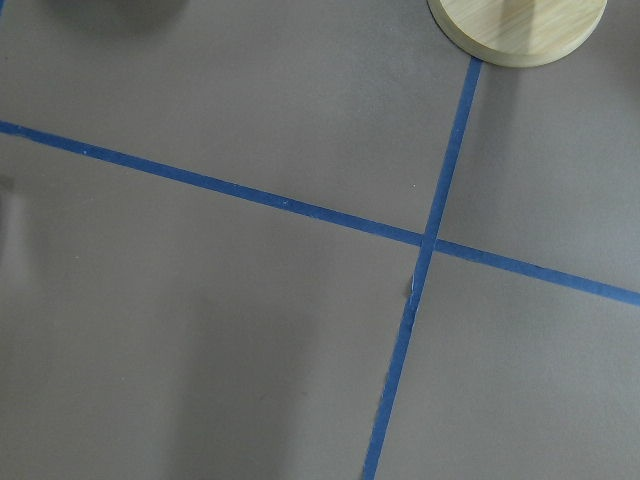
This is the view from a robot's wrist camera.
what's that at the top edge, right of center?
It's a round, light-colored wooden disc or board, partly cut off by the frame.
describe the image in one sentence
A grey surface marked with crossing blue lines, with part of a round pale wooden piece at the top right and some soft shadows.
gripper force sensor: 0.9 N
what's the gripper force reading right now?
0.9 N
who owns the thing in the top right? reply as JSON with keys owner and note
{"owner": null, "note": "can't tell ownership from a photo"}
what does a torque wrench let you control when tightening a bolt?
The torque applied to it
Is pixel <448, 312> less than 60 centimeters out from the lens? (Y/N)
Y.
